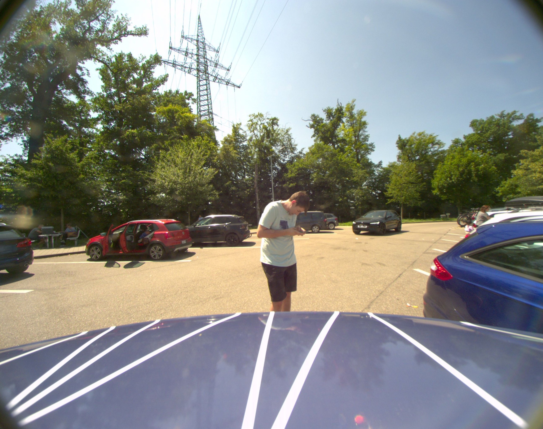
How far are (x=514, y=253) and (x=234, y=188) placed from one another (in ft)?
77.6

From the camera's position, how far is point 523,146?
4389 cm

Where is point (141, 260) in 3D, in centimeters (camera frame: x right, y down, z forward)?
(-520, 174, 759)

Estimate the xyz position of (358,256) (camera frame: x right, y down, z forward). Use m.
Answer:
(3.22, 1.49, 7.17)

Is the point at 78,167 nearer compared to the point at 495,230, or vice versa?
the point at 495,230

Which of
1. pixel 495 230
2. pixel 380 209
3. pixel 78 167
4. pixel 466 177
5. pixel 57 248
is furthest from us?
pixel 380 209

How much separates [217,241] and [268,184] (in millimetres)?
20716

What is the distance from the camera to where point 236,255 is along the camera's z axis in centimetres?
795

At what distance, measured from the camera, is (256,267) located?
6.98ft

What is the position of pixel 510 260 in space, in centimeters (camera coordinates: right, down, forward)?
(169, 32, 136)

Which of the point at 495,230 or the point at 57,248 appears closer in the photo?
the point at 495,230

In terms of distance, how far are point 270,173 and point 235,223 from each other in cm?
2017

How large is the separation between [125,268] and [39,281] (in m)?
1.94

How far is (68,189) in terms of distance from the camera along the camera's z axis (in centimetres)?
1164

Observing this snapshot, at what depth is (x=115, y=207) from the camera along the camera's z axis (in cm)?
1900

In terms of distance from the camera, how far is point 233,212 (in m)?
23.3

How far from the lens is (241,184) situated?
985 inches

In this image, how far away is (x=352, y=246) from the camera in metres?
9.19

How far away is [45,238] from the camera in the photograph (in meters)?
9.78

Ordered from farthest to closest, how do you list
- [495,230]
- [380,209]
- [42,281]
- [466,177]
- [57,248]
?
[380,209] > [466,177] > [57,248] > [42,281] > [495,230]

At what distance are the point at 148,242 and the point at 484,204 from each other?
55.2 m

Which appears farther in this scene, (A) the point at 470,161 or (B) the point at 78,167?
(A) the point at 470,161

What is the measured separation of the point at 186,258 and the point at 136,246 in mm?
1816
